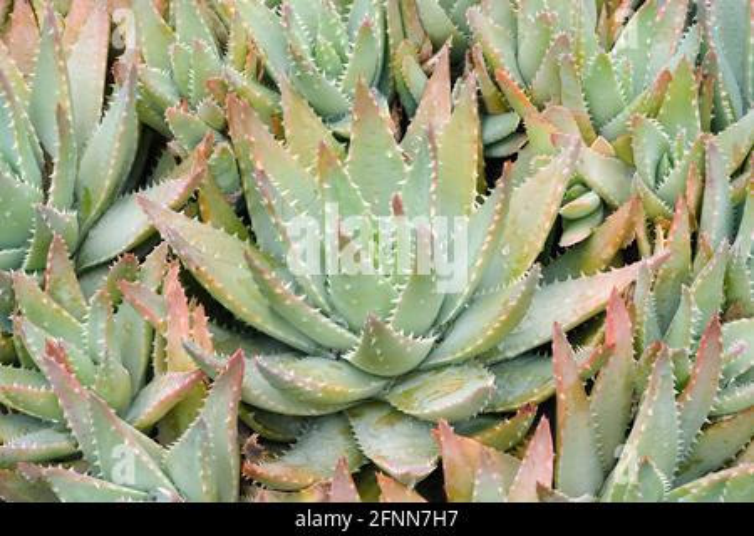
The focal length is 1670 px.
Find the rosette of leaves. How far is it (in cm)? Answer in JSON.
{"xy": [389, 315], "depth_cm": 92.0}
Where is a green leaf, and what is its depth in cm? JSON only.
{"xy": [222, 272], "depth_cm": 93.3}
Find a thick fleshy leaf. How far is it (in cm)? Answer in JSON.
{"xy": [614, 384], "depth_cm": 89.3}
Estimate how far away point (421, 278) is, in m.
0.889
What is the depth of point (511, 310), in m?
0.894
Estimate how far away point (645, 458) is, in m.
0.840
